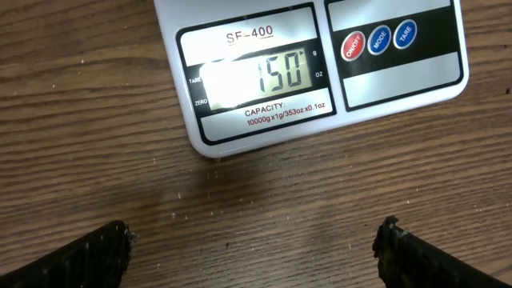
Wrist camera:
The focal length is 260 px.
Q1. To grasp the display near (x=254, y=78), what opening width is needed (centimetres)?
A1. 2.0 cm.

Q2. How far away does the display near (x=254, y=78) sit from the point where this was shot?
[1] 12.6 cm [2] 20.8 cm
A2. 1

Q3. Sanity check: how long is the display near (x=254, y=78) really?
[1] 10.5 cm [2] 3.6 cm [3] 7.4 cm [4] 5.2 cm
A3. 4

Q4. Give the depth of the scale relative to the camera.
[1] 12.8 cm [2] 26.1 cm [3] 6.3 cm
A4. 1

